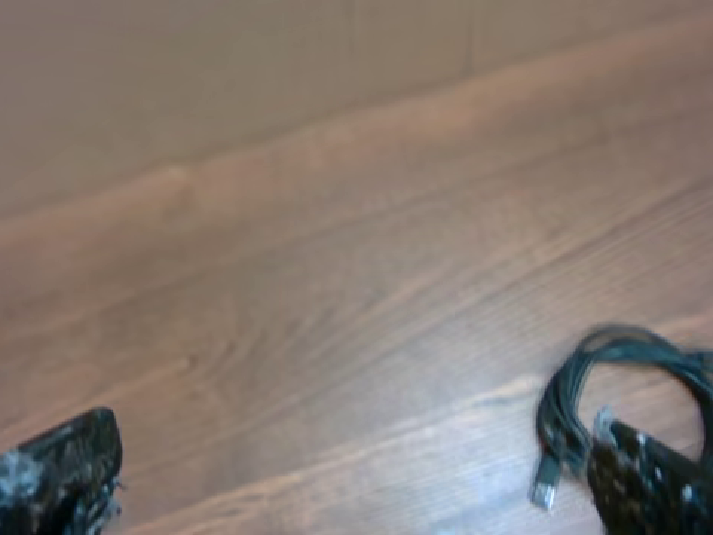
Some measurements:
Q: What's the camera depth reading for the spot at pixel x=248, y=434? Roughly is fine. Tell me briefly.
A: Its depth is about 0.39 metres.
Q: Depth estimate for the spot at pixel x=134, y=449, please. Roughly is fine. Tell me briefly.
A: 0.39 metres from the camera.
Q: In terms of distance from the camera, does the spot at pixel x=386, y=351 exceed the spot at pixel x=591, y=75? Yes or no?
A: no
Q: If I'm looking through this camera, how far away is the spot at pixel x=588, y=439? Roughly is fine. Tell me briefly.
A: Its depth is about 0.35 metres.
Q: Tell me how far into the scene the spot at pixel x=577, y=131 sits, measured from the camera. Roughly is fine. Tell me briefly.
A: It's about 0.53 metres away.
Q: Along the viewing direction, how far away is the spot at pixel x=318, y=138? Roughly is fine. Tell me briefly.
A: 0.57 metres, roughly.
